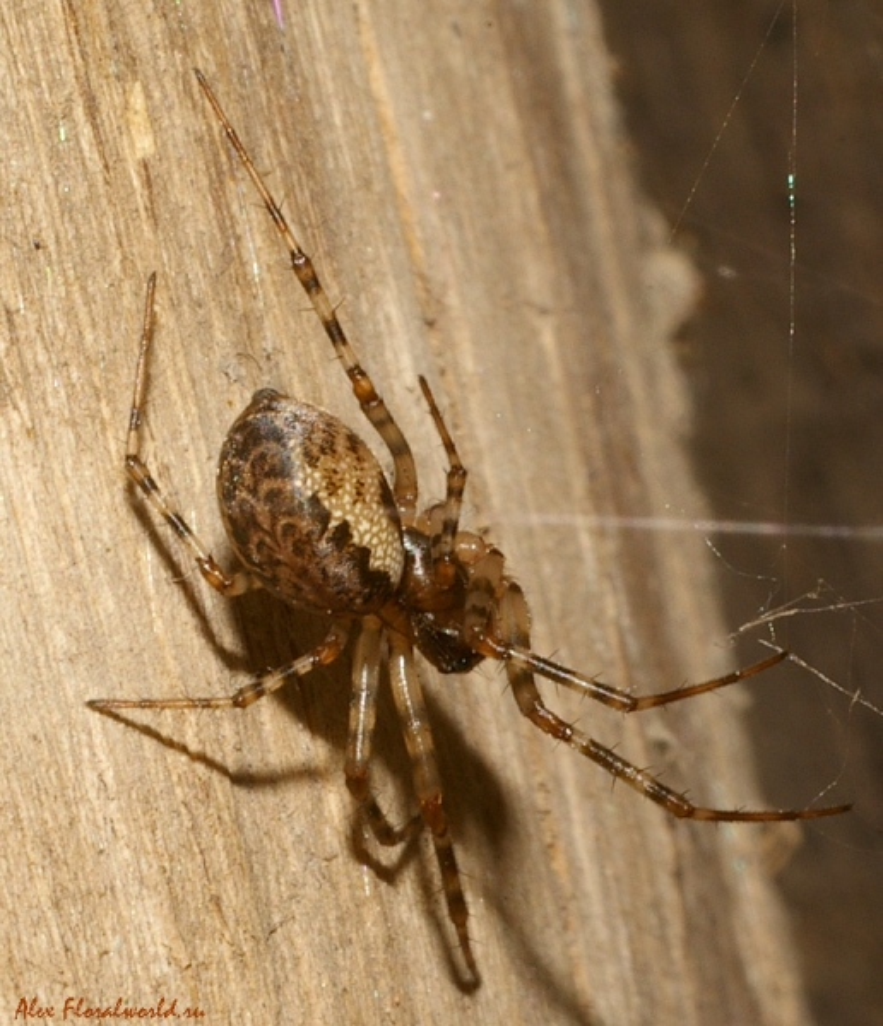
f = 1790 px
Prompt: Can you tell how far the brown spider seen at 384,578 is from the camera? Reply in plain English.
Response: The distance between the lens and the brown spider seen at 384,578 is 0.039 meters.

